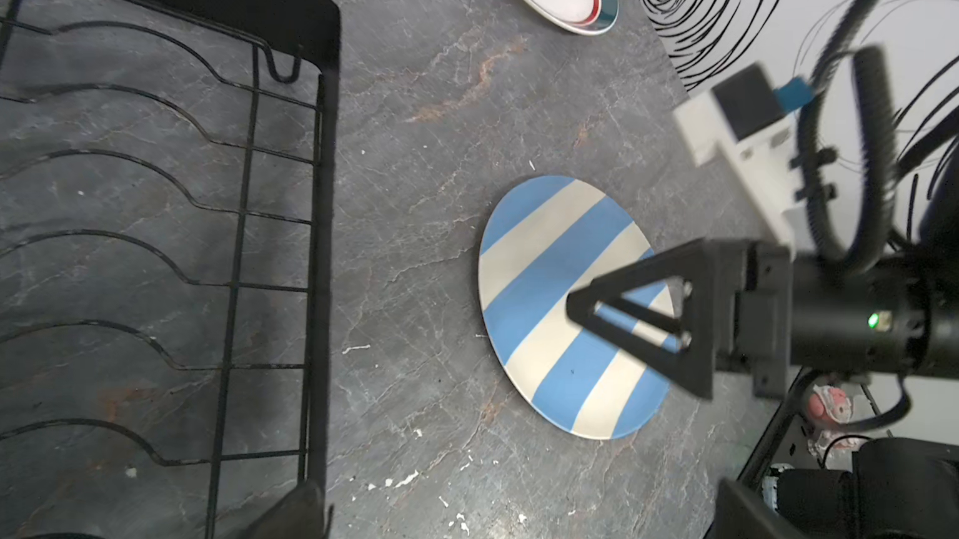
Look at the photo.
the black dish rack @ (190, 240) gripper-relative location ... left by 16.3 cm, up by 0.2 cm and forward by 13.2 cm
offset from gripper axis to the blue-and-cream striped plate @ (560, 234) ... right by 3.8 cm and down by 5.4 cm
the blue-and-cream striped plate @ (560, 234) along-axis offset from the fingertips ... 26.5 cm
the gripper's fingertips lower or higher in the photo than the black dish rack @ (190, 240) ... lower
